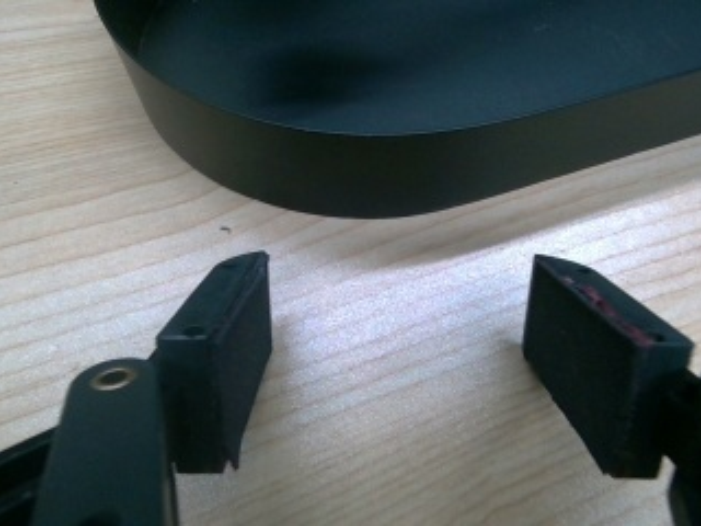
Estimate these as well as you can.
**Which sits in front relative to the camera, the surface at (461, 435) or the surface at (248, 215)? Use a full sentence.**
Between the surface at (248, 215) and the surface at (461, 435), the nearer to the camera turns out to be the surface at (461, 435).

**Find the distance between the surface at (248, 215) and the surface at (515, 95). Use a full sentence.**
Measured in 3D, the distance from the surface at (248, 215) to the surface at (515, 95) is 0.089 m.

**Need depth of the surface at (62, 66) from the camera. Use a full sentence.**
Along the camera's viewing axis, the surface at (62, 66) is 0.155 m out.

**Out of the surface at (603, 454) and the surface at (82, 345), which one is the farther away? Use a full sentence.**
Seen from the camera, of the surface at (603, 454) and the surface at (82, 345) the further one is the surface at (82, 345).

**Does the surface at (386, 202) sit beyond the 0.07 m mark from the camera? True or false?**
true

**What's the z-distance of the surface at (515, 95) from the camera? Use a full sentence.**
The photo places the surface at (515, 95) at a depth of 0.145 m.

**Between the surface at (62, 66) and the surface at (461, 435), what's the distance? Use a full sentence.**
The 3D distance between the surface at (62, 66) and the surface at (461, 435) comes to 0.164 m.

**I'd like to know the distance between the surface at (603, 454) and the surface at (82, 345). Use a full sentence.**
The distance of the surface at (603, 454) from the surface at (82, 345) is about 0.106 m.

